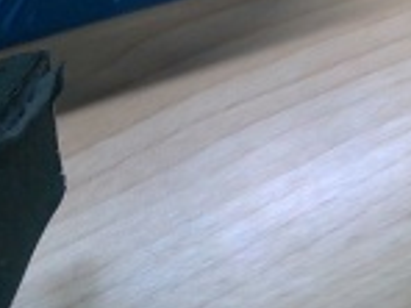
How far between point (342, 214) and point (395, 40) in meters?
0.06

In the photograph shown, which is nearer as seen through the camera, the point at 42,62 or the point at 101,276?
the point at 42,62

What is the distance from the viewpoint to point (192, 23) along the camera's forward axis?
0.17 meters

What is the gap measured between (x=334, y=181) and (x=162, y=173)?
4.2 centimetres

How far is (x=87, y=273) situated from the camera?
0.436 feet

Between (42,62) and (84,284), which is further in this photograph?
(84,284)

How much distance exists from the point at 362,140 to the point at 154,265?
63 millimetres

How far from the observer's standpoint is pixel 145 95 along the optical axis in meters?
0.16

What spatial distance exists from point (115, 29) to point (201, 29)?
0.02 m

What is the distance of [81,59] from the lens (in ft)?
0.53

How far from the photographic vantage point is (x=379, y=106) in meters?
0.16

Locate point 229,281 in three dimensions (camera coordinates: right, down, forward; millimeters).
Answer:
(5, 28, 135)

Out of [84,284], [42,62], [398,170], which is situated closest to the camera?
[42,62]

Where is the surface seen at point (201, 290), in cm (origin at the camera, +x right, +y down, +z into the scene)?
(-0.1, 2.9, 13.3)

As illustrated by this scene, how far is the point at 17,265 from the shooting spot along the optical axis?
0.08 metres

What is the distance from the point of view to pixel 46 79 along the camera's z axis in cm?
8.8

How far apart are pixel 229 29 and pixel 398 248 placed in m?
0.07

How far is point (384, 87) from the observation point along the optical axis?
166 mm

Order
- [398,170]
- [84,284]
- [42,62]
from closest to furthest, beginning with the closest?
[42,62], [84,284], [398,170]

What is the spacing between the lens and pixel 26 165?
0.269 ft

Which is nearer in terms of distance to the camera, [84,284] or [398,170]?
[84,284]

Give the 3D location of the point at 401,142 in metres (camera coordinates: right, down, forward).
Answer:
(0.051, -0.003, 0.158)

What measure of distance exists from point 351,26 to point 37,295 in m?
0.11
